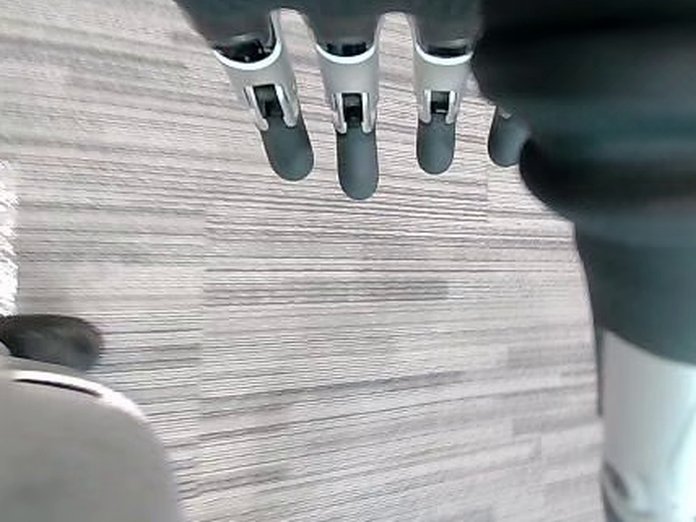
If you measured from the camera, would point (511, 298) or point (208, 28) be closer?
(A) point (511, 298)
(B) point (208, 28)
B
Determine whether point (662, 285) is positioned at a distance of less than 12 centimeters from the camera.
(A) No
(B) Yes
B
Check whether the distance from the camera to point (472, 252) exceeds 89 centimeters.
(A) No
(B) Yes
A
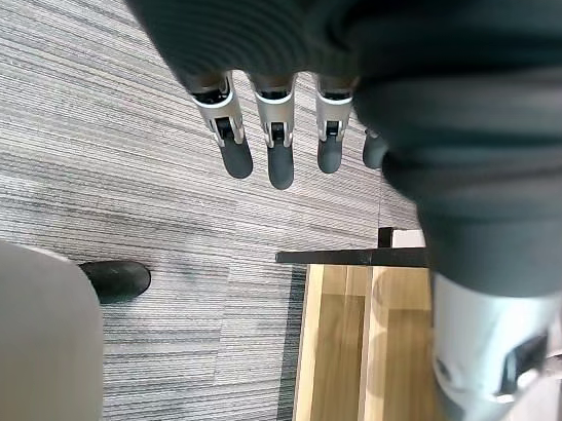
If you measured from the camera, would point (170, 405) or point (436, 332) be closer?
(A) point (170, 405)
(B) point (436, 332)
B
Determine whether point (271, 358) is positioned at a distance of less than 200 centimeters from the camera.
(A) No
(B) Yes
B
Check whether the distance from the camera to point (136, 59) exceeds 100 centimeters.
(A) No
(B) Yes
A
